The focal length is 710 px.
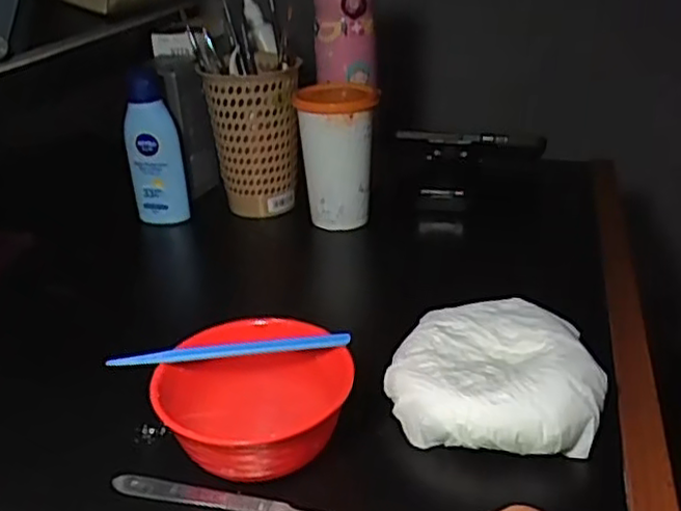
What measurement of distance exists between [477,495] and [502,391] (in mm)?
70

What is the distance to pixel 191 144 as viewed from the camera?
732 millimetres

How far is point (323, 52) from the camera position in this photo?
719 mm

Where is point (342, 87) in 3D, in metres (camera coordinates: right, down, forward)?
(0.001, -0.157, 0.664)

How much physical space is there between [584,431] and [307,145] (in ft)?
1.20

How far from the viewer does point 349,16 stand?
0.67m

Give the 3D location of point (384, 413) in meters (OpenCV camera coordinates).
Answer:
(0.027, 0.098, 0.437)

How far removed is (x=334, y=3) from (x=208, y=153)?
0.647ft

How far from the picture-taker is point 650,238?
109.4cm

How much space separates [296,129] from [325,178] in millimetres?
65

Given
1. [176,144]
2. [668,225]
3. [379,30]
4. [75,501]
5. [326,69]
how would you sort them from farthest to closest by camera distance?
[668,225]
[379,30]
[326,69]
[176,144]
[75,501]

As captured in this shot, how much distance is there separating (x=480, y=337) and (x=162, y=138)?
37.1 cm

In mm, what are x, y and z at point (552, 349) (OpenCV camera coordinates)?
(127, 56, 423)

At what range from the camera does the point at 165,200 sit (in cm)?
69.2

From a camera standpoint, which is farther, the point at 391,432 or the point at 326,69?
the point at 326,69

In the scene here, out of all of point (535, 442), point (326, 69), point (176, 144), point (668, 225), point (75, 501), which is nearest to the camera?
point (535, 442)

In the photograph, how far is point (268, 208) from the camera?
27.84 inches

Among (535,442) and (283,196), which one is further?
(283,196)

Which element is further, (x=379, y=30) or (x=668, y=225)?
(x=668, y=225)

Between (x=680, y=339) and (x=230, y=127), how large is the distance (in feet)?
3.00

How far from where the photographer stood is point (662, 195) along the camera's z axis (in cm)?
105.9

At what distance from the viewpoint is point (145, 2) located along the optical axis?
762 millimetres

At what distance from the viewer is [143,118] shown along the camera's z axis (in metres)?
0.65
